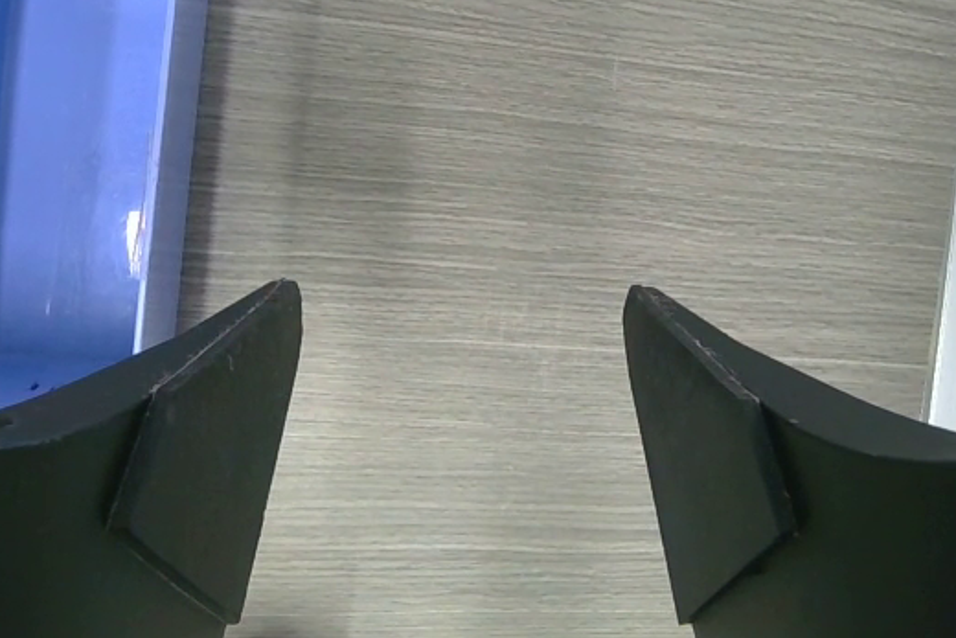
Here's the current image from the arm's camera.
Looking through the camera, the purple-blue bin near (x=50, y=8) is about 26.8 centimetres away.
The off-center distance of the purple-blue bin from the gripper centerline is 15.6 centimetres to the left.
